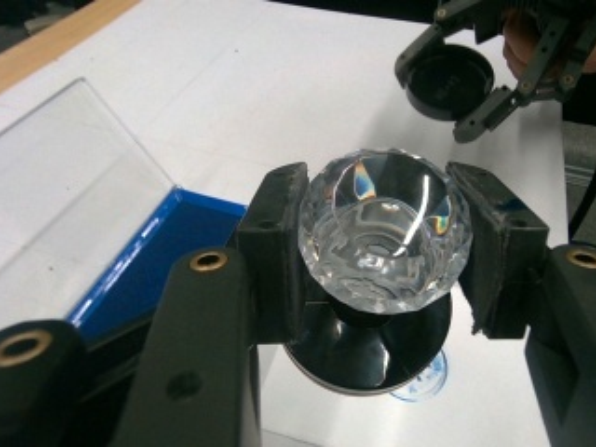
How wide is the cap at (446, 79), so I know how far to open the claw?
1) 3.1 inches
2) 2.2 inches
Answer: 2) 2.2 inches
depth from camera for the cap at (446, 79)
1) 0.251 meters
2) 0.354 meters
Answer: 1) 0.251 meters
